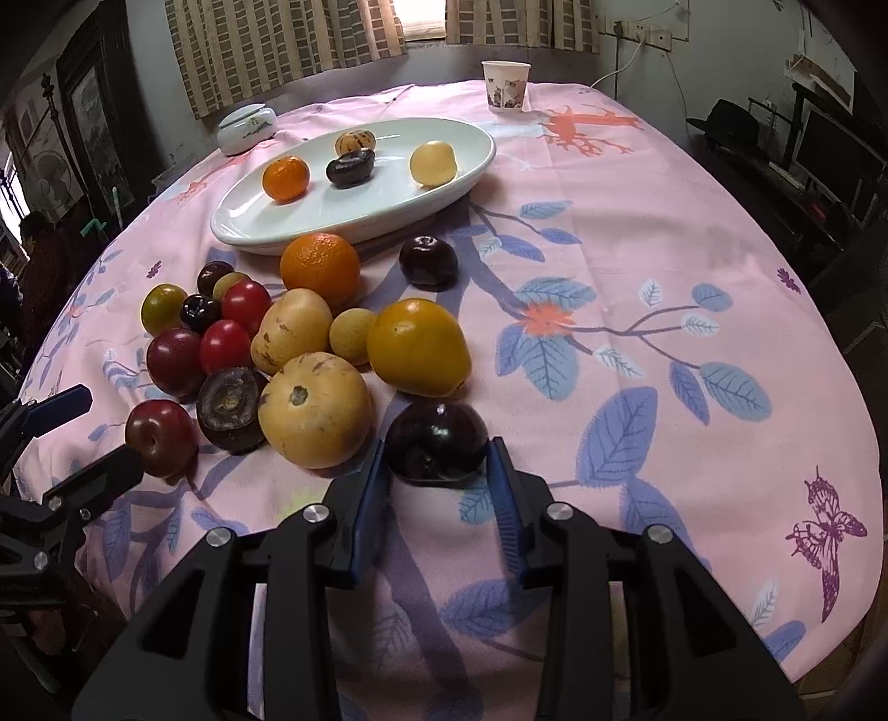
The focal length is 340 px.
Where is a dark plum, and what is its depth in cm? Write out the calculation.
Position in the image: (437, 441)
Edges: (388, 442), (487, 442)
Apparent size = 487 - 388 = 99 px
Actual size ≈ 3.3 cm
Depth = focal length × actual size / apparent size = 340 × 3.3 / 99 = 11.3 cm
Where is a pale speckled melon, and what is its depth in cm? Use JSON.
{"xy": [315, 410], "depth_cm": 11.4}
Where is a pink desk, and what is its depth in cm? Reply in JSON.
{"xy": [639, 233], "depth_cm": 19.2}
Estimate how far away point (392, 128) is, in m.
0.318
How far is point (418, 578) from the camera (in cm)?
8.9
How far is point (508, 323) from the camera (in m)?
0.163
